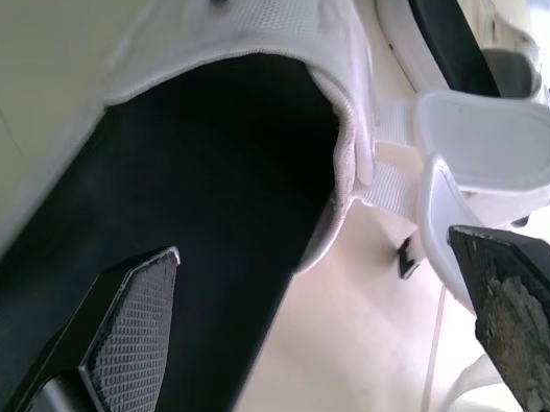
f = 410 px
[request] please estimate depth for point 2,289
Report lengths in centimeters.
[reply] I'd estimate 10.4 cm.
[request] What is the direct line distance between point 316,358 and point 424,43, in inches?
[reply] roughly 8.9 in
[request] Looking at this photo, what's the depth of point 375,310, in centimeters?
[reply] 22.3 cm.
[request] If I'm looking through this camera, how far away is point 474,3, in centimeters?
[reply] 41.6 cm from the camera.
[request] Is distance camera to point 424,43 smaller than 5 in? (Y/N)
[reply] N
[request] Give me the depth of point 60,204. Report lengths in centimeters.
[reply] Looks like 11.5 cm.
